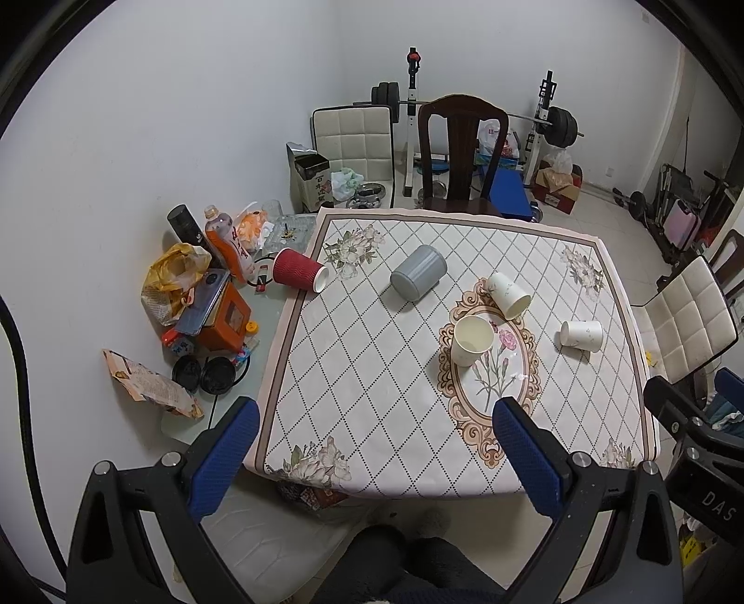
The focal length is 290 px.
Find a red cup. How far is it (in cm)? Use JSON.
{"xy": [298, 271], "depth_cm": 59.9}
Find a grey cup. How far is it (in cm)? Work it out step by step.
Location: (424, 267)
Edges: (398, 292), (439, 253)
Span in the image = sqrt((439 - 398)**2 + (292 - 253)**2) = 57 px
Physical span ~ 12.2 cm
Distance from the camera = focal length * physical span / span in the image = 290 * 12.2 / 57 = 62.1 cm
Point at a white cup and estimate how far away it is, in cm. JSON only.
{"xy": [474, 332], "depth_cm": 48.6}
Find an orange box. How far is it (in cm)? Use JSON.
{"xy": [223, 332], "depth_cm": 51.3}
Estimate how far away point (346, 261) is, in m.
0.691
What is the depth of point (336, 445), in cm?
46.4
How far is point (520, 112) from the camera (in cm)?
166.5
